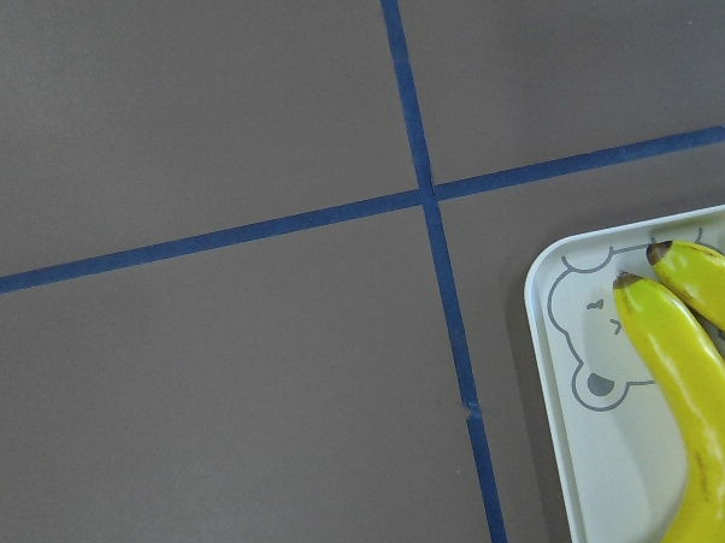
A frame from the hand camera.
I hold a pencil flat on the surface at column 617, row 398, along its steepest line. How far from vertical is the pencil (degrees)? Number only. 87
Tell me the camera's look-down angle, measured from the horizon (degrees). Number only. 86
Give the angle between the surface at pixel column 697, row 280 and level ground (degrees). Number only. 18
